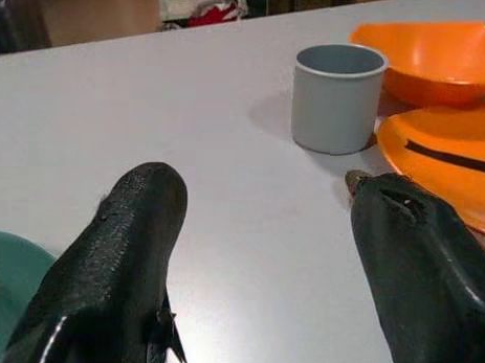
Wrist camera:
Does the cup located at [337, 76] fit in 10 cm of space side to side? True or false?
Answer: True
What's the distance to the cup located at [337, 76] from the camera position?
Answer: Roughly 34.7 cm
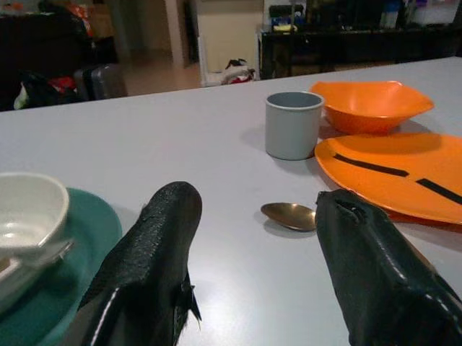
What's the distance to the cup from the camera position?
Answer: Roughly 38.1 cm
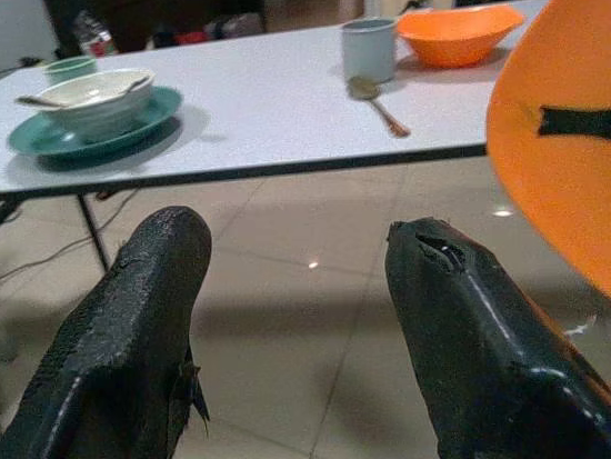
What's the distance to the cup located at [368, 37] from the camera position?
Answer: Roughly 60.8 cm
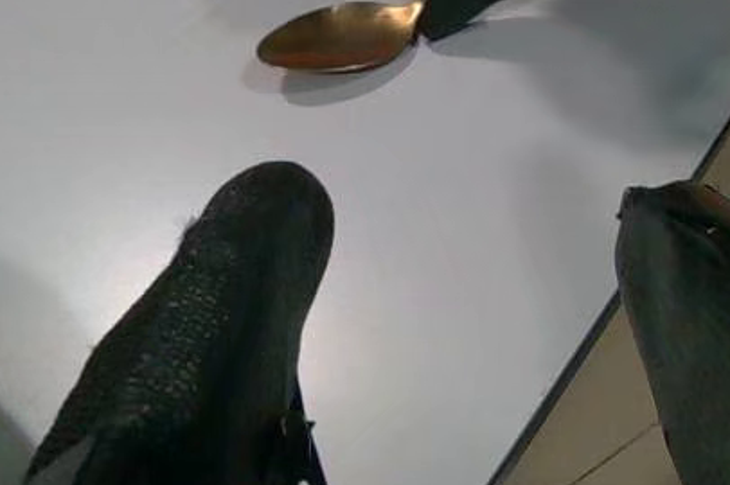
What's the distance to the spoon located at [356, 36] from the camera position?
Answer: Roughly 29.3 cm
